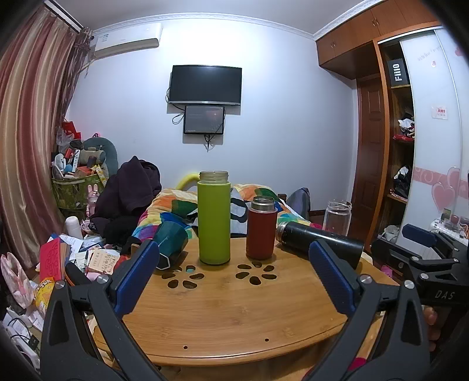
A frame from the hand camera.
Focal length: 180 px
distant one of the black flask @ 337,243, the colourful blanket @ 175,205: the colourful blanket
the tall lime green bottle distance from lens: 32 cm
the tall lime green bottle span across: 6 cm
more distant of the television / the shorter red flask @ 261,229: the television
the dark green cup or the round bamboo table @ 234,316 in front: the round bamboo table
